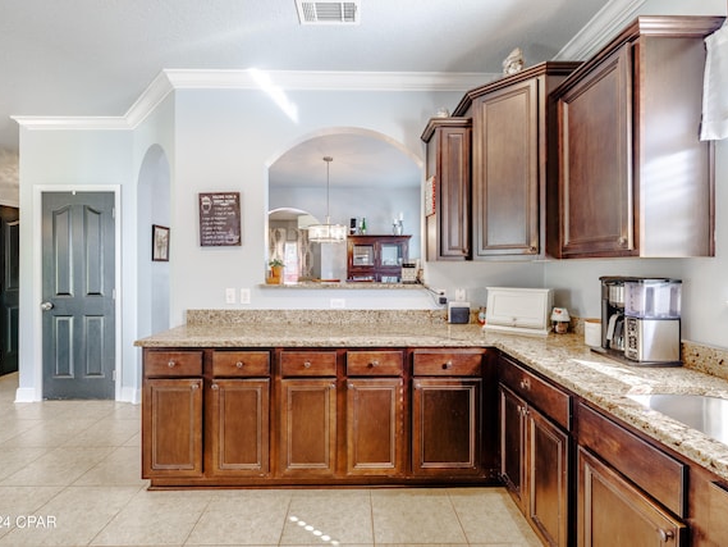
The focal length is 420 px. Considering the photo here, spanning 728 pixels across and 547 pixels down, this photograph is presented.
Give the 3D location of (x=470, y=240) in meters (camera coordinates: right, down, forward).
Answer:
(0.70, -0.22, 2.70)

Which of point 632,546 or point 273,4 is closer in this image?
point 632,546

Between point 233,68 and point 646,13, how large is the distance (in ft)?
8.33

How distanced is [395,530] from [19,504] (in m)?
2.09

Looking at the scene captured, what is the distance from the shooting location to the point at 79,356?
162 inches

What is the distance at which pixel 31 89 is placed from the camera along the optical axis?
11.1 feet

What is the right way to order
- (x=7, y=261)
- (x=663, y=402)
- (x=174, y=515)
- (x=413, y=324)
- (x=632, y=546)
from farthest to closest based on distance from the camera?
(x=7, y=261) > (x=413, y=324) > (x=174, y=515) > (x=663, y=402) > (x=632, y=546)

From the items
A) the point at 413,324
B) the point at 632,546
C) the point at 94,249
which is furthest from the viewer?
the point at 94,249

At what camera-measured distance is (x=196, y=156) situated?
3.11m

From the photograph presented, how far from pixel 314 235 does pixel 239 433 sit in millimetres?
3932

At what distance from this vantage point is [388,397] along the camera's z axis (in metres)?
2.40

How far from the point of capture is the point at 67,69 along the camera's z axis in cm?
305

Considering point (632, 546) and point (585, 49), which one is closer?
point (632, 546)

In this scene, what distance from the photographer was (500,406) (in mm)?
2301

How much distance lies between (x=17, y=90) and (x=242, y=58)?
6.64ft

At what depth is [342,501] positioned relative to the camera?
2.34 meters

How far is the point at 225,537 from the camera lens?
2.06 metres

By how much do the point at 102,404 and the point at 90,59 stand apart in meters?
2.99

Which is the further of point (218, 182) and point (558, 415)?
point (218, 182)

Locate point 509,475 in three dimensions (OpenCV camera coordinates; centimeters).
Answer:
(78, 108, 220)

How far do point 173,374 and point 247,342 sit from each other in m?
0.47

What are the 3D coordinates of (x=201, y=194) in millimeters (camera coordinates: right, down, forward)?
(-1191, -584, 3084)

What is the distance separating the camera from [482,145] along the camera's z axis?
2.53m
